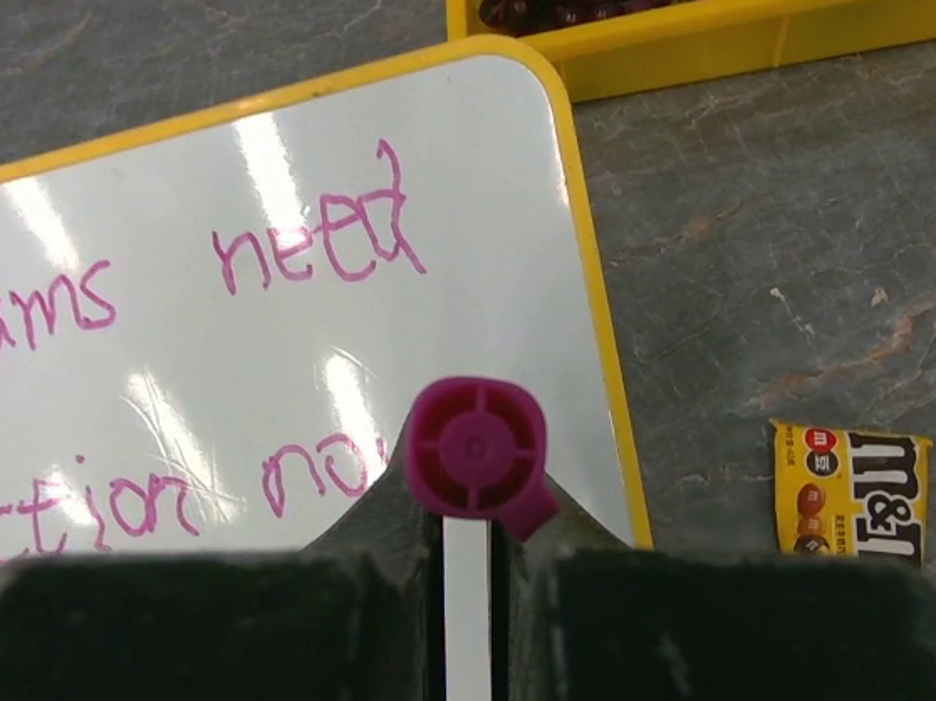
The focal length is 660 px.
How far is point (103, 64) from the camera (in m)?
0.540
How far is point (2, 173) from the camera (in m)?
0.223
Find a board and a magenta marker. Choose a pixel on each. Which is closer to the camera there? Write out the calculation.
Board: at (203, 307), depth ≈ 22.3 cm
Magenta marker: at (475, 430), depth ≈ 7.3 cm
Compare the depths: 7.3 < 22.3
Closer to the camera: magenta marker
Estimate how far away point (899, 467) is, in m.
0.268
